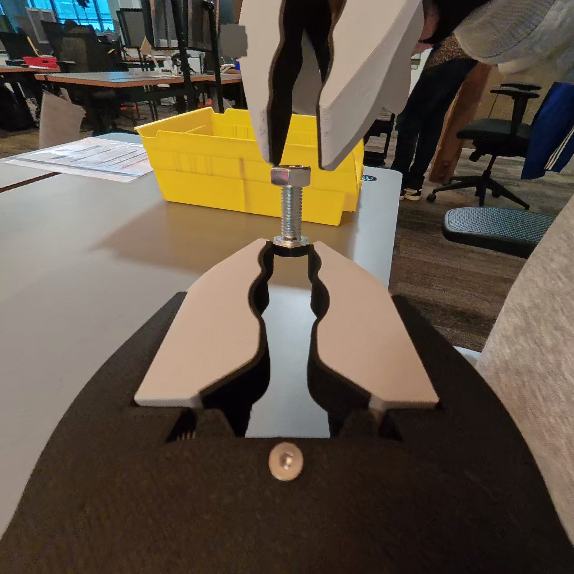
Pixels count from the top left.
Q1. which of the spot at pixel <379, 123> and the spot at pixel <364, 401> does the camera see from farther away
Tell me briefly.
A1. the spot at pixel <379, 123>

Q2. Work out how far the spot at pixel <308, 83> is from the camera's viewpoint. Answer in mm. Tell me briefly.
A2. 135 mm or so.

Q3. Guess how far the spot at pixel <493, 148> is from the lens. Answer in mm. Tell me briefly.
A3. About 1886 mm.

